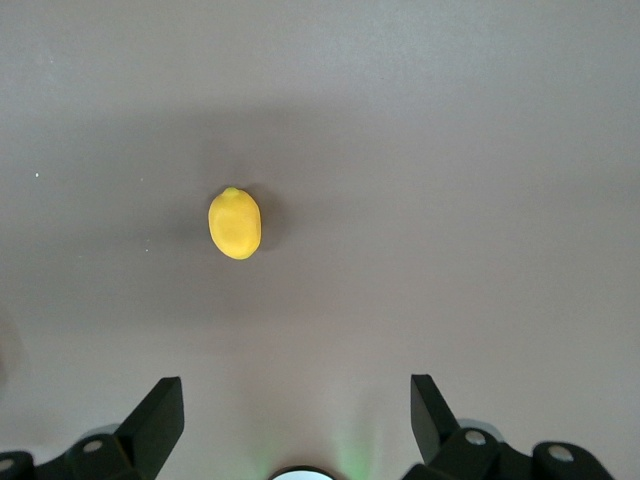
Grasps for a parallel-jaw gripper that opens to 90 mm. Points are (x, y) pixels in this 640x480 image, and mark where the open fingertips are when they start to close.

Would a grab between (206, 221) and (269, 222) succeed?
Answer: Yes

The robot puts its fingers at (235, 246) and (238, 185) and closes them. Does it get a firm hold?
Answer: No

